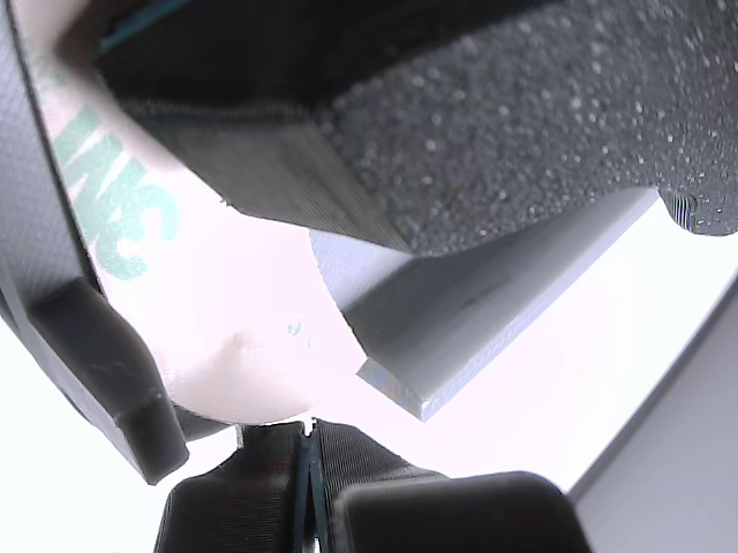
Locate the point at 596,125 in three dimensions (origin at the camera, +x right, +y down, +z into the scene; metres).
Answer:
(0.018, -0.014, 0.064)

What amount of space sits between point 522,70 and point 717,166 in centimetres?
3.4

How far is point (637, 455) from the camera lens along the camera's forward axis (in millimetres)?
707

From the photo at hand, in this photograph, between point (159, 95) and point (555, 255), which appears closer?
point (159, 95)

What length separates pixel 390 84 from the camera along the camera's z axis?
53 millimetres

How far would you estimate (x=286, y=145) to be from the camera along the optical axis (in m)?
0.06

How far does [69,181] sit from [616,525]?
2.255 feet

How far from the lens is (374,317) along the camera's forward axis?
0.13 metres

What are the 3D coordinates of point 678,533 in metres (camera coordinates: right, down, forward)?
(0.277, 0.224, 0.660)

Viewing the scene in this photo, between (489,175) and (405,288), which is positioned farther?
(405,288)

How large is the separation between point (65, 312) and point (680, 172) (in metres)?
0.07

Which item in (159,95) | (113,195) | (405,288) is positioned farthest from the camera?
(405,288)

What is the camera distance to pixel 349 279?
0.422 feet

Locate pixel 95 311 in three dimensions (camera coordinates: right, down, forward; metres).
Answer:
(-0.031, 0.002, 0.081)

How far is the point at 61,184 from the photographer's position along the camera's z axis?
0.254 ft

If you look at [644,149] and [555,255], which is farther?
[555,255]

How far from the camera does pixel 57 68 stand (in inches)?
2.71

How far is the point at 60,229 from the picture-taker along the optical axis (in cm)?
8.1

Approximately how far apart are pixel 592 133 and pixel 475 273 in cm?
7.5

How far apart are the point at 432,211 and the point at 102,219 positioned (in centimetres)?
3.8

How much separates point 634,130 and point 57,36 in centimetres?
5.5

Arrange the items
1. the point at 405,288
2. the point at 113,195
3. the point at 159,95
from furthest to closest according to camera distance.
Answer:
the point at 405,288 > the point at 113,195 > the point at 159,95

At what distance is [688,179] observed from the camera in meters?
0.08
